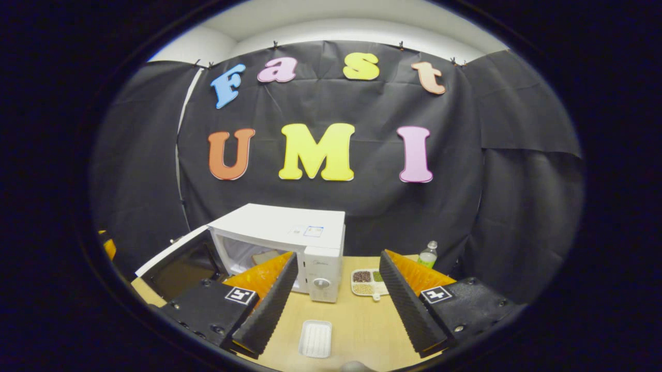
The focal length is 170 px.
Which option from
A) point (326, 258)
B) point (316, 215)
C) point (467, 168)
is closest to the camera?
point (326, 258)

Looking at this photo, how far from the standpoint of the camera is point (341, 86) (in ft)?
2.247

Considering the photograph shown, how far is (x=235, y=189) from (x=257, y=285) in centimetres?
84.5

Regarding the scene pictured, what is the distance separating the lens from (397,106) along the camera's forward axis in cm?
67.8

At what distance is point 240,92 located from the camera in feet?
2.196

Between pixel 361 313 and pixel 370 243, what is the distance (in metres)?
0.468

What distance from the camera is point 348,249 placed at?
802 mm

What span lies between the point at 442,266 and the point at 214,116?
1754 millimetres

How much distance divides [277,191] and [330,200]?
0.876ft

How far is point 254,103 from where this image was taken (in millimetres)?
690

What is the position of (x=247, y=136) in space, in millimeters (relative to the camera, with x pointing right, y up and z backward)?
(-438, 314, -728)

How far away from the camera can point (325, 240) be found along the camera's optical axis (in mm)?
393

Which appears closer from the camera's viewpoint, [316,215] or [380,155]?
[316,215]

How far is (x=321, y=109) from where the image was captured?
2.359 feet

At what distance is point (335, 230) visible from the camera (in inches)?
18.02

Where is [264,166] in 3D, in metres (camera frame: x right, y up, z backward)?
(-0.338, 0.131, -0.761)

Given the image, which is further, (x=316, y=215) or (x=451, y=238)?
(x=451, y=238)

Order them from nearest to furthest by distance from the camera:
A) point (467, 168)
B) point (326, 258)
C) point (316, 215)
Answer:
point (326, 258) < point (316, 215) < point (467, 168)

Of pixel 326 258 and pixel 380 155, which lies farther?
pixel 380 155

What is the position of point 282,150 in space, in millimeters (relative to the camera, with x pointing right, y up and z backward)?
(-244, 216, -755)

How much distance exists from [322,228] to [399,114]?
684mm

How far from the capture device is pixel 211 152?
2.414 feet

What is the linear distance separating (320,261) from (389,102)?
0.824 m
